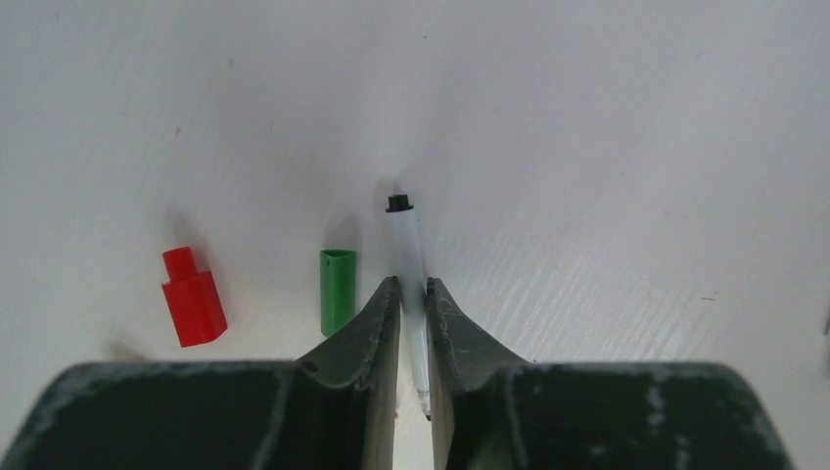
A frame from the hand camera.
- Give an estimate of the overall length of the red cap @ (191, 294). Report lengths in centimetres. Answer in a sentence.
- In the real world, the longest dimension of the red cap @ (191, 294) is about 3.4 cm.
- The green cap @ (338, 259) is how far from the camera, in centimetres? Answer in a sentence.
- The camera is separated from the green cap @ (338, 259) by 14.3 cm.
